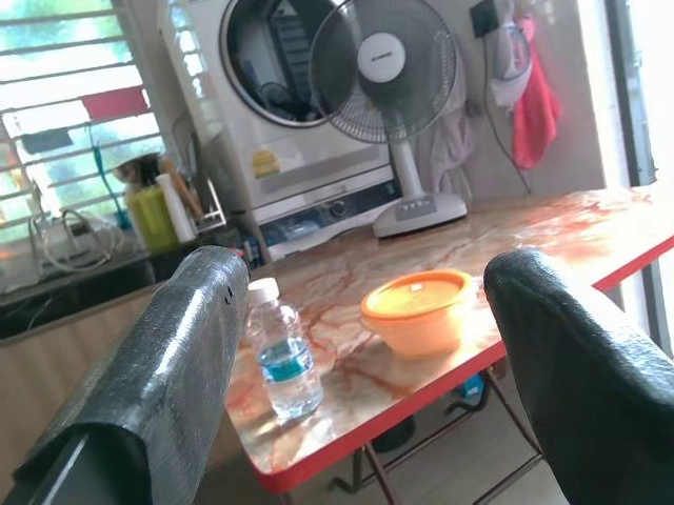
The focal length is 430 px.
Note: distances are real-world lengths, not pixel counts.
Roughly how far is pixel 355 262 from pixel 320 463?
1.915 feet

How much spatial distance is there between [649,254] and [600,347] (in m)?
0.622

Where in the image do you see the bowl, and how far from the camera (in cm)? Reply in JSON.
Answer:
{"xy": [418, 312], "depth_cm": 42.8}

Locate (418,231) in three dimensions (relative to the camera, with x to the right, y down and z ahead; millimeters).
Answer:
(190, -43, 1031)

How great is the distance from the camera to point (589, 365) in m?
0.065

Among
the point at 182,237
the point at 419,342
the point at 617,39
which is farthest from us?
the point at 182,237

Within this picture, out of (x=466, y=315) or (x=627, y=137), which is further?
(x=627, y=137)

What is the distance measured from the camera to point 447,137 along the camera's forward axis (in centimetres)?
135.6

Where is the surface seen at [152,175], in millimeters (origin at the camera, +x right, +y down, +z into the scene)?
(-691, -274, 1561)

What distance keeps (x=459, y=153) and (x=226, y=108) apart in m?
0.748

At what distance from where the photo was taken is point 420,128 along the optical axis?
1.018 meters

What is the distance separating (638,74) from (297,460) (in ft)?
3.803

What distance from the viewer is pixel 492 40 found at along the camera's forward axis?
1.146 m

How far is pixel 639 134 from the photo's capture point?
1040mm

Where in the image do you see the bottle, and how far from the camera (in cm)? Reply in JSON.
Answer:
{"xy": [284, 352], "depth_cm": 41.4}

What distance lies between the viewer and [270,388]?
425mm

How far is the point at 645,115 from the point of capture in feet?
3.372

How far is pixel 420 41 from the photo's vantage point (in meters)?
0.963

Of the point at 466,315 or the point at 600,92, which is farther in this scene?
the point at 600,92
